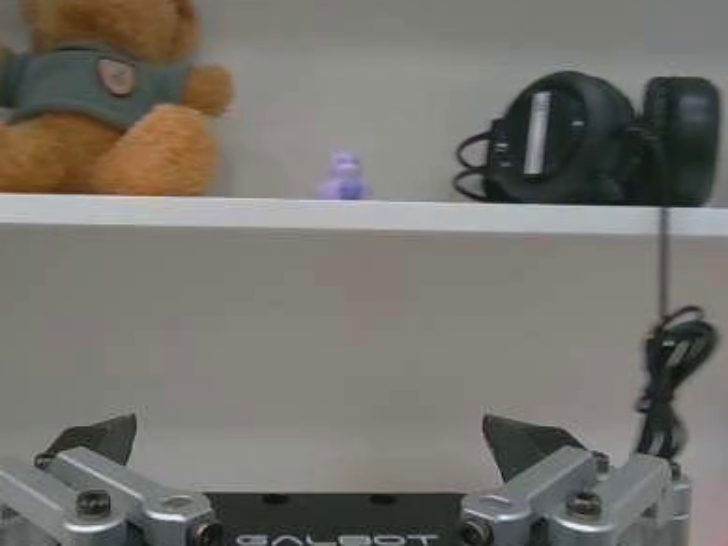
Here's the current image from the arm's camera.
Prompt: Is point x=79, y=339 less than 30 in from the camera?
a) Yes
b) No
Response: a

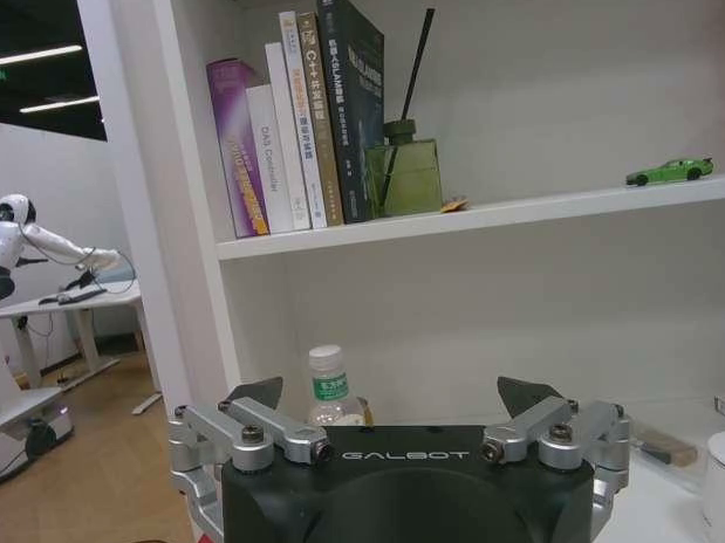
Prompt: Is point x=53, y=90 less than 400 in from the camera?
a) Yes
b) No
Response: a

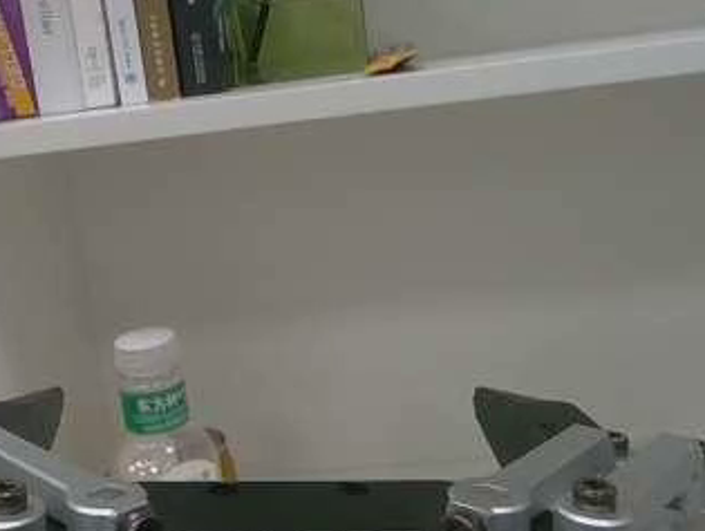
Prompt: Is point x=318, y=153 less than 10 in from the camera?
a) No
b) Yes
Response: a

